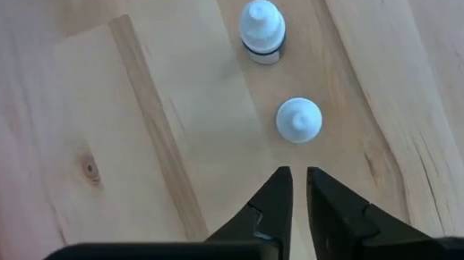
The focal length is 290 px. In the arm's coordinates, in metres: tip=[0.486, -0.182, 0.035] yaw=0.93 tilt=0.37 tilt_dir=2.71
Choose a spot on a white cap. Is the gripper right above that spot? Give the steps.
White cap: at (298, 116)
Going straight down, the gripper lands at: (303, 171)
Error right in the picture: about -0.003 m
Error up in the picture: about 0.027 m
Picture right, in the arm's axes = (cos(yaw), sin(yaw)) = (cos(0.93), sin(0.93)) = (0.598, 0.802)
Picture up, in the arm's axes = (-sin(yaw), cos(yaw)) = (-0.802, 0.598)
Move = error right * picture right + error up * picture up = -0.003 * (0.598, 0.802) + 0.027 * (-0.802, 0.598) = (-0.023, 0.014) m
Target = tip + move = (0.486, -0.182) + (-0.023, 0.014) = (0.463, -0.168) m
Distance to move = sqrt((-0.023)^2 + 0.014^2) = 0.027 m
Lined up (within 0.02 m)? 0.027 >= 0.02, so no
